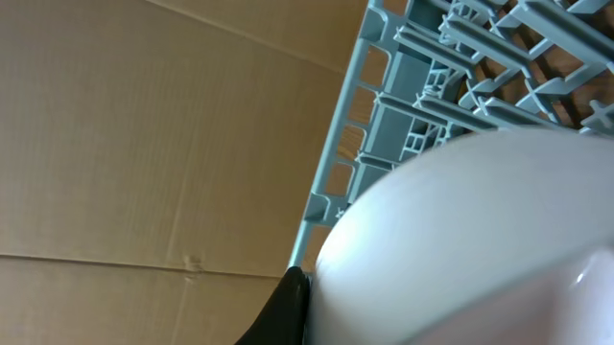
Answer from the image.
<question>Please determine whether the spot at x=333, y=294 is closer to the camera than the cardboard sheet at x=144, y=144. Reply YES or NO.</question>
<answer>YES</answer>
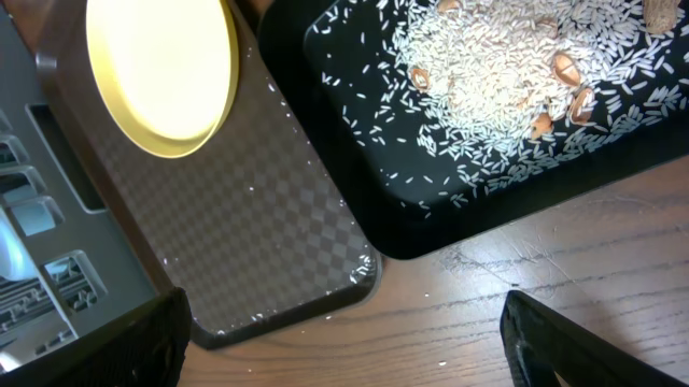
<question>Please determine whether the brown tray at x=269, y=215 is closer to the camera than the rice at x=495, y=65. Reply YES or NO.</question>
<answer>NO</answer>
